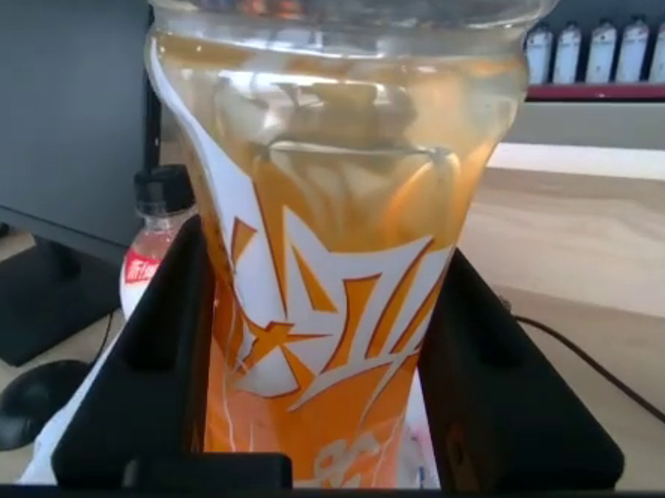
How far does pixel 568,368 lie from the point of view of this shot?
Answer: 39.7 cm
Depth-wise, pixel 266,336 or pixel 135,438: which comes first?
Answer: pixel 135,438
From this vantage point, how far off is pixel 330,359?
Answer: 9.1 cm
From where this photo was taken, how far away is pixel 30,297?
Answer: 50.8 cm
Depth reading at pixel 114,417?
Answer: 6.8 cm
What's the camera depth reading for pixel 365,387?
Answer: 9.7 cm
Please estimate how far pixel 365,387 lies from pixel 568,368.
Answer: 35.0 cm
